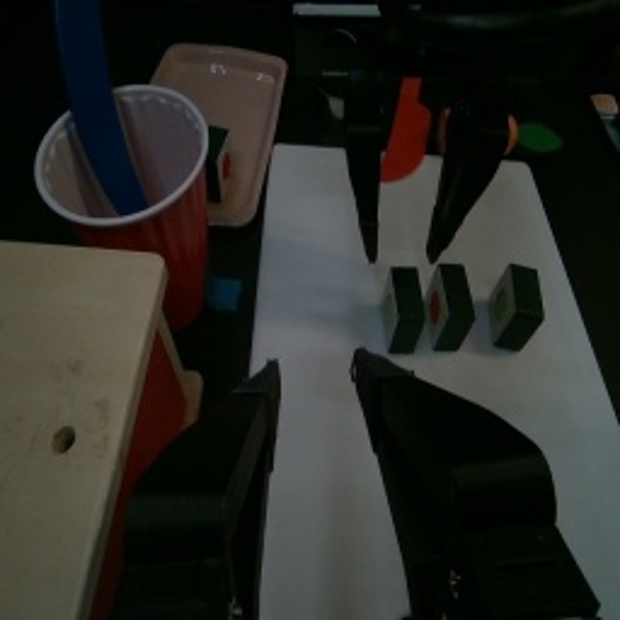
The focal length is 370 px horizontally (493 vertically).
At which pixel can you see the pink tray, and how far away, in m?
(219, 85), 0.417 m

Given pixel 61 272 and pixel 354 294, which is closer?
pixel 61 272

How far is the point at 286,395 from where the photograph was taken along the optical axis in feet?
0.864

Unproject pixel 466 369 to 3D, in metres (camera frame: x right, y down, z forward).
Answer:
(0.116, 0.029, 0.277)

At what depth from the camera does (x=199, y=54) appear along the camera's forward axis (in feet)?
1.411

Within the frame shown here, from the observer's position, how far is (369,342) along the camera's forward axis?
0.284 meters

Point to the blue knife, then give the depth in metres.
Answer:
(85, 100), 0.218 metres

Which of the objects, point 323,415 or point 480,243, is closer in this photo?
point 323,415

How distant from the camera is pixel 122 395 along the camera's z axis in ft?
0.494

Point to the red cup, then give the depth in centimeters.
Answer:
[182,248], 22.9 centimeters

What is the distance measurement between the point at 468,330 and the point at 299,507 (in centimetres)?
14.7

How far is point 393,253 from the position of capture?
1.053 feet

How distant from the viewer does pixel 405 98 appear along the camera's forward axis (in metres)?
0.413

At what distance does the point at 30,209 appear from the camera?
0.329m

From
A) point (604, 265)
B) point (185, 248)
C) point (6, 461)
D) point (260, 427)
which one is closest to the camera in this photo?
point (260, 427)

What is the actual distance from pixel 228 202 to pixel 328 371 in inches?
6.05

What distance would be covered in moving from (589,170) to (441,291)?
0.808 feet

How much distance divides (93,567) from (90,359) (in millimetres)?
62

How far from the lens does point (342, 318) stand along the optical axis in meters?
0.292

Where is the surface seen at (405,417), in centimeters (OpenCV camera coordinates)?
(2.4, 1.9, 9.5)
